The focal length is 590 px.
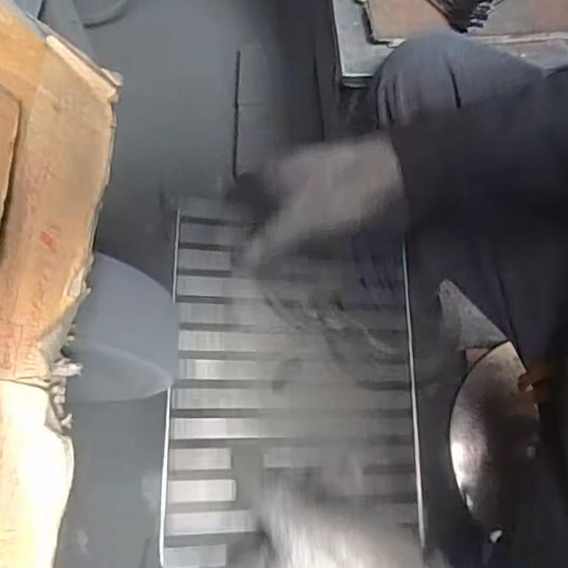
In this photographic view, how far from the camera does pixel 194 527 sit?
0.40 metres

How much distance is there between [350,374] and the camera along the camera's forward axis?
1.461ft

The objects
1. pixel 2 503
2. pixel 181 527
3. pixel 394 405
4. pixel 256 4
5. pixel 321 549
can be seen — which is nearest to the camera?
pixel 2 503

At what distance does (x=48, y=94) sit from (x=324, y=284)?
0.24 meters

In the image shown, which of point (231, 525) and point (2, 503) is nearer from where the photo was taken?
point (2, 503)

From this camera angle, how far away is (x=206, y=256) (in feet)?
1.44

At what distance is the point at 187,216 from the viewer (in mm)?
442

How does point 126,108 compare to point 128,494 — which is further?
point 126,108

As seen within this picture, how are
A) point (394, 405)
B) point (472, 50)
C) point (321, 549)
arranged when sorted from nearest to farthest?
point (321, 549), point (394, 405), point (472, 50)

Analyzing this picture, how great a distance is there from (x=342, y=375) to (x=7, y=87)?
0.29m

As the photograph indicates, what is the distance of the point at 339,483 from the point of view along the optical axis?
1.394 ft

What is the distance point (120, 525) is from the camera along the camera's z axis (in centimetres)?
88.8

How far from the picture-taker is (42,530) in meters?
0.24

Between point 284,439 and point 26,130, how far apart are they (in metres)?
0.26

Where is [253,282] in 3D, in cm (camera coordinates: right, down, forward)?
(-2.3, -0.1, 44.4)

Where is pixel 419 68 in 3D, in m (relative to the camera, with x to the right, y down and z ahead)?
(0.124, -0.198, 0.531)

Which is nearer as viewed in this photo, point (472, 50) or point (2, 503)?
point (2, 503)

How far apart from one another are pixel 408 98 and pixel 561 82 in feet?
0.47

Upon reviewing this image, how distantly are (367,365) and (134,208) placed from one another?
0.70 meters

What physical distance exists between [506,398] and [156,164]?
77.6 cm

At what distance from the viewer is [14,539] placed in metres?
0.24

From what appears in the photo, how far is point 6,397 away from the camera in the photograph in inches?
9.60

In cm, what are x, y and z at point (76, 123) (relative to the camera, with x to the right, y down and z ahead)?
(-10.7, -8.3, 30.5)
